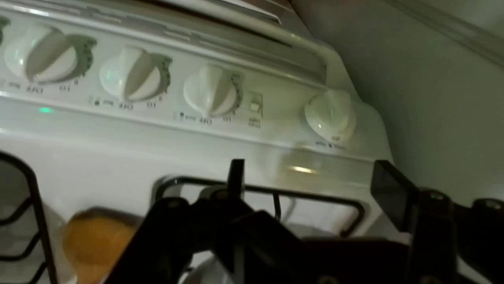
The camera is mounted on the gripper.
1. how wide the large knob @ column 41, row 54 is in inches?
2.0 inches
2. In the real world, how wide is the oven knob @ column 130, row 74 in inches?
1.9 inches
